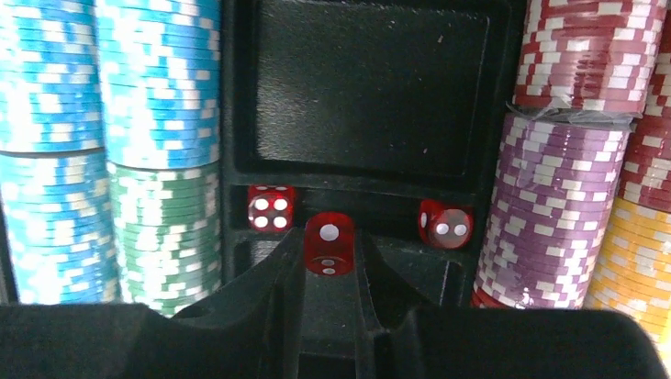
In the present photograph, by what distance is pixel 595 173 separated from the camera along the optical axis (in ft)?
0.41

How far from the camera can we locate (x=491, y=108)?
0.470ft

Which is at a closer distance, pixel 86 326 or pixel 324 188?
pixel 86 326

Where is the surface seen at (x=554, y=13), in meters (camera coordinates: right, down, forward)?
(0.067, -0.054, 0.118)

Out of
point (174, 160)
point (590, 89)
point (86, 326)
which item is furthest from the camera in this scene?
point (174, 160)

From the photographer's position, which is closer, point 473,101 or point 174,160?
point 174,160

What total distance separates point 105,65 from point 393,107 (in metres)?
0.10

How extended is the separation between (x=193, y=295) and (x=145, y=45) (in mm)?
92

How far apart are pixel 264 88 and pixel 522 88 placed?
9.8cm

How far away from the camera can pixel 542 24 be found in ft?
0.40

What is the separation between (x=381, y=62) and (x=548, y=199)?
0.08 metres

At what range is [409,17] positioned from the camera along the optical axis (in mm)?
152

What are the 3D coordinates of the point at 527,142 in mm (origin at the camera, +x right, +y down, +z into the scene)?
(64, -16, 130)

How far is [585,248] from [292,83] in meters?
0.12

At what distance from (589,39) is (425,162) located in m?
0.07

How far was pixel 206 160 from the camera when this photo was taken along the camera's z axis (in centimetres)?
14.7

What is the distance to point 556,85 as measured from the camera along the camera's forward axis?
0.12m

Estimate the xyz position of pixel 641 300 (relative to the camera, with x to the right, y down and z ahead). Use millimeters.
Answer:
(109, 40, 138)

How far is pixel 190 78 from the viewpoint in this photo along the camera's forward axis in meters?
0.13

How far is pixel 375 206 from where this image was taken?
0.17 meters

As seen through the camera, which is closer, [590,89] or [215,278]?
[590,89]

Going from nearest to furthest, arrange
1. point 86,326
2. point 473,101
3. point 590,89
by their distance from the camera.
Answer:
point 86,326
point 590,89
point 473,101

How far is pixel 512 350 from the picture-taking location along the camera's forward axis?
0.03 m
